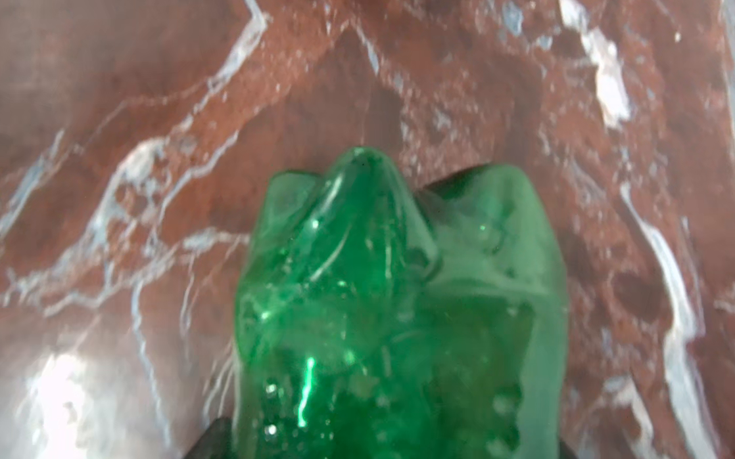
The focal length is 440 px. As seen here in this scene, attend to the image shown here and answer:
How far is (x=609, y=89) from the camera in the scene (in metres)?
0.142

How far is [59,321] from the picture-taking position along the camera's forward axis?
0.102 metres

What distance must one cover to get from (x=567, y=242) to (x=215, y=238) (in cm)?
9.8

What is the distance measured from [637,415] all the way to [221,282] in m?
0.118

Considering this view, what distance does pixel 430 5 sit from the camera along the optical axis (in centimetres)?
13.2

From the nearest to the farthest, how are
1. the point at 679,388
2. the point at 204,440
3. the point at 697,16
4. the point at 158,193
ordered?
the point at 204,440, the point at 158,193, the point at 679,388, the point at 697,16

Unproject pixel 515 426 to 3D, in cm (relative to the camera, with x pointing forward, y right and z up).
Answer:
(7.1, 2.3, -2.8)

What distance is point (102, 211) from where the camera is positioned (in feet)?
0.348

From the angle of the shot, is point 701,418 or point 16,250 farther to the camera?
point 701,418

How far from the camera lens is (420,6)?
131 mm

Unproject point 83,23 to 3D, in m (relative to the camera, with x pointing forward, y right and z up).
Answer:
(0.110, -0.073, 0.050)

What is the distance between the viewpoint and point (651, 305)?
13.4cm

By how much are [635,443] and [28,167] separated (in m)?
0.169

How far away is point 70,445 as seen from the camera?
10.0cm

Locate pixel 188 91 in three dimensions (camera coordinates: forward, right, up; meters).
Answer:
(0.114, -0.047, 0.034)

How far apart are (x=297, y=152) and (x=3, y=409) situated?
3.22 inches

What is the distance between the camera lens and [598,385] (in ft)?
0.417

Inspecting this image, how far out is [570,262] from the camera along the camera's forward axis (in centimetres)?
13.1

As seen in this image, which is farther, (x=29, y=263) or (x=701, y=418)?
(x=701, y=418)

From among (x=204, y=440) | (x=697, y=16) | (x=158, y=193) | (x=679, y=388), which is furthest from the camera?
(x=697, y=16)

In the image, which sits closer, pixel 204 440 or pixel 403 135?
pixel 204 440

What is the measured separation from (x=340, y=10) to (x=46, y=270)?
0.097 m

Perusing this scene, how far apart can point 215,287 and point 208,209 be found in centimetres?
1.8
